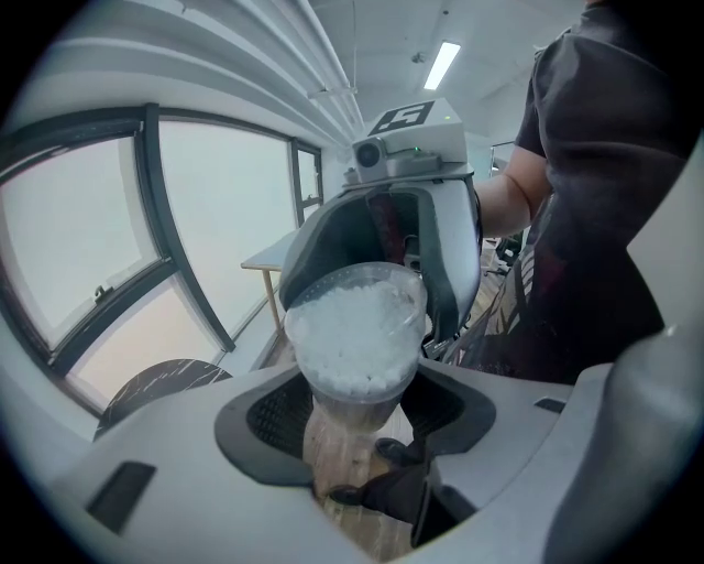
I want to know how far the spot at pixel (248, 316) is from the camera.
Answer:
1384 millimeters
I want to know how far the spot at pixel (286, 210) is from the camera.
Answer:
1876 millimeters
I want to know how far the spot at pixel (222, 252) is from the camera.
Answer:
1070 millimeters
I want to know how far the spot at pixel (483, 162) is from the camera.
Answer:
2686 millimeters
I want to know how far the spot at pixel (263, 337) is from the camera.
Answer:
1261 millimeters
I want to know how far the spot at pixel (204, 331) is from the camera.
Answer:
928 millimeters
